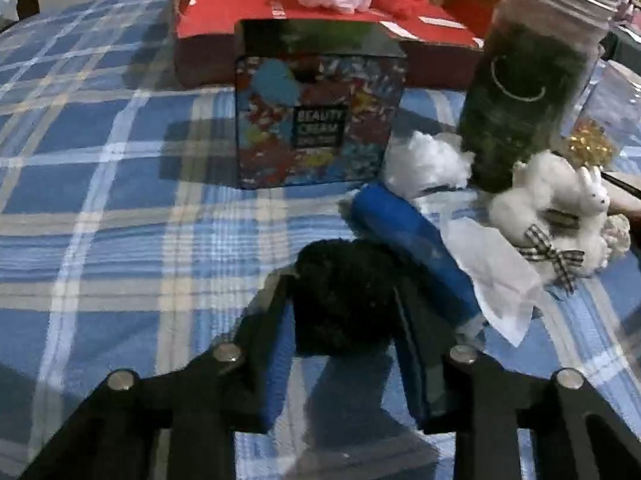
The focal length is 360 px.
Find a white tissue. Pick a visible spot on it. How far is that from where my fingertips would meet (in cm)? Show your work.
Where the fingertips would meet: at (342, 289), depth ≈ 13.1 cm
White tissue: at (425, 162), depth ≈ 14.9 cm
Forward = object depth - fingertip depth = 14.9 - 13.1 = 1.8 cm
Right of the fingertips ≈ 3.5 cm
Down from the fingertips ≈ -4.8 cm
Total distance = sqrt(forward^2 + right^2 + down^2) = sqrt(1.8^2 + 3.5^2 + (-4.8)^2) = 6.2 cm
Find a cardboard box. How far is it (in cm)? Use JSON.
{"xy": [317, 88], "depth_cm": 13.3}
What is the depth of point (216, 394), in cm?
6.3
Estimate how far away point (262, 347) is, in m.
0.08
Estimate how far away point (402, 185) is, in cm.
15.5
